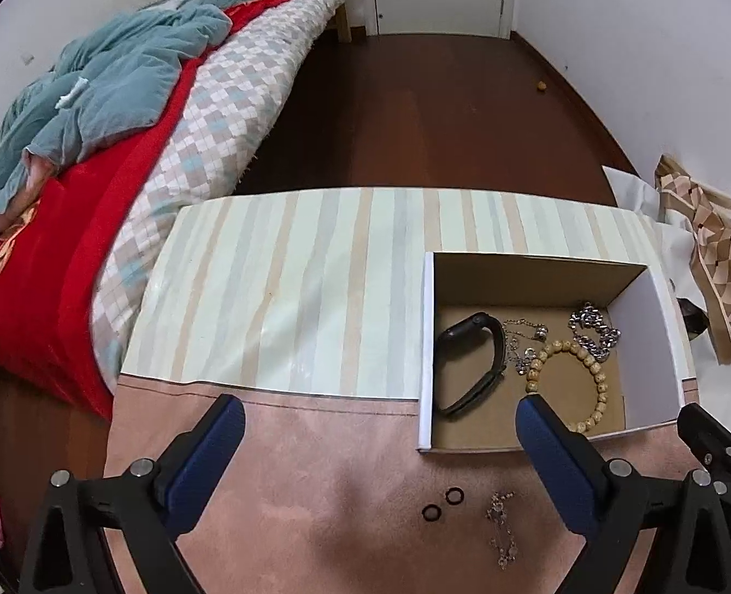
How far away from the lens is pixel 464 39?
1.561m

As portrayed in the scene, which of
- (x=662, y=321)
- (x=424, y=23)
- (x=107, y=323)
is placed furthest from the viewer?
(x=424, y=23)

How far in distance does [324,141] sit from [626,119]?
1.121 metres

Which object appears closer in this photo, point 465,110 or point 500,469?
point 500,469

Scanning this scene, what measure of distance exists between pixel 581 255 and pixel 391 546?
0.302m

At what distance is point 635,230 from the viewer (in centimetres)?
28.4

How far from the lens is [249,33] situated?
612 millimetres

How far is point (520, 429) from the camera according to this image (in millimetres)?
100

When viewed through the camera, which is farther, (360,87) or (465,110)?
(360,87)

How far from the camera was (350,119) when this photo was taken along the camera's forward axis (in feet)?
3.769

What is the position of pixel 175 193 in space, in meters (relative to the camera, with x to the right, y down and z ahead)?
(-0.238, -0.128, 0.356)

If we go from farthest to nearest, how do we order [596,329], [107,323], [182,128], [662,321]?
1. [182,128]
2. [107,323]
3. [596,329]
4. [662,321]

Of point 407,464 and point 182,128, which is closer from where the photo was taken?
point 407,464

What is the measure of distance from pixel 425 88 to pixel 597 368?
1409 millimetres

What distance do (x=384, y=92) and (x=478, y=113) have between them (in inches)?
16.23

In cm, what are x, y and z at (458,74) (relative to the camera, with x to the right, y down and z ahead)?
(43.0, -106.3, 129.9)

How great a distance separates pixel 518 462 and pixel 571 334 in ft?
0.373

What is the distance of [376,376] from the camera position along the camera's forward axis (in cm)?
24.6

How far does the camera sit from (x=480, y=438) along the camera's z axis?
0.214 meters

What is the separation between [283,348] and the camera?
0.262m

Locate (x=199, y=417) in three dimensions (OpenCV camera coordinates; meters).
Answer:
(-0.136, 0.097, 0.236)

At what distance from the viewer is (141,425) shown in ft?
0.779

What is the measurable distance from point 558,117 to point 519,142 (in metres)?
0.343
